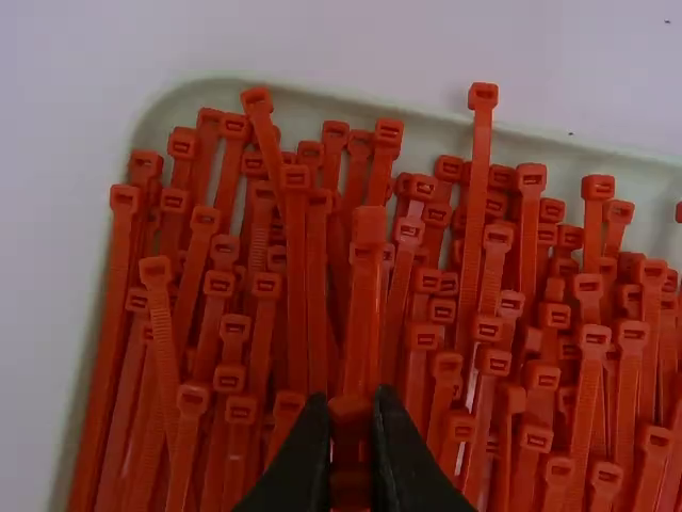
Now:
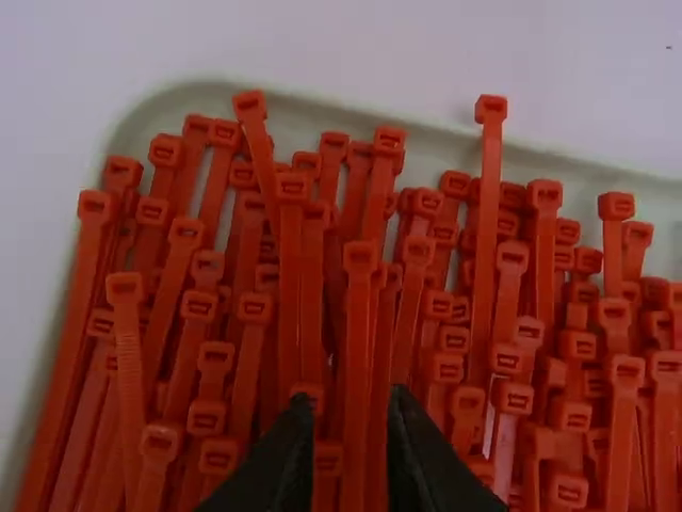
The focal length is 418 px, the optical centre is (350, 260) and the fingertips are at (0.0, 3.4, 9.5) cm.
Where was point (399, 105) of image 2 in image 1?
[398, 92]
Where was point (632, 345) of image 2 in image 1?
[603, 314]
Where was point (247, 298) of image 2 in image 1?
[260, 276]
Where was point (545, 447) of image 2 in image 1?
[517, 403]
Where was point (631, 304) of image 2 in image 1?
[605, 278]
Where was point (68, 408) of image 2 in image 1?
[115, 370]
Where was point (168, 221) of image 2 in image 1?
[189, 209]
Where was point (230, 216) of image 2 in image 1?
[243, 202]
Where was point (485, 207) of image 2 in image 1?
[474, 191]
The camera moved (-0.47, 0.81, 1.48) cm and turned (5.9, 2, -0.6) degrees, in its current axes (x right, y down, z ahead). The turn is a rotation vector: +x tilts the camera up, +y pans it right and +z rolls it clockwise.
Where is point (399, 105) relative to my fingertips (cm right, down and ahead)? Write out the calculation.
Same point in image 1: (398, 92)
Lens distortion: small
Without the rotation = (398, 92) rotated by (-5.9, -2, 0.6) degrees = (383, 141)
Parallax in y = 141 - 105 = 36 px
Pixels from centre = 141 - 260 = -119 px
Depth = (focal length * move down - pixels from centre * move ahead) / parallax = (418 * 0.81 - (-119) * 1.48) / 36 = (338.58 - (-176.12)) / 36 = 514.7 / 36 = 14.3 cm
Right of the camera = (x - centre x) * depth / focal length = (399 - 350) * 14.3 / 418 = 1.7 cm
Down from the camera = (y - centre y) * depth / focal length = (105 - 260) * 14.3 / 418 = -5.3 cm
From the fingertips = (right, down, depth) - fingertips = (1.7, -5.3, 14.3) - (0.0, 3.4, 9.5) = (1.7, -8.7, 4.8) cm
If I closed now, would that point be between the fingertips? no
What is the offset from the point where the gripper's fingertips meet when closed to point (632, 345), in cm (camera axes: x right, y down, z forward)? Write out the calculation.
Same point in image 1: (603, 314)
Lens distortion: small
Without the rotation = (603, 314) rotated by (-5.9, -2, 0.6) degrees = (587, 360)
Parallax in x = 587 - 632 = -45 px
Pixels from centre = 587 - 350 = 237 px
Depth = (focal length * move right - pixels from centre * move ahead) / parallax = (418 * (-0.47) - 237 * 1.48) / (-45) = (-196.46 - 350.76) / (-45) = -547.22 / (-45) = 12.2 cm
Right of the camera: about 8.4 cm
Down from the camera: about 2.5 cm
From the fingertips = (right, down, depth) - fingertips = (8.4, 2.5, 12.2) - (0.0, 3.4, 9.5) = (8.4, -0.9, 2.7) cm
If I closed now, would that point be between the fingertips? no
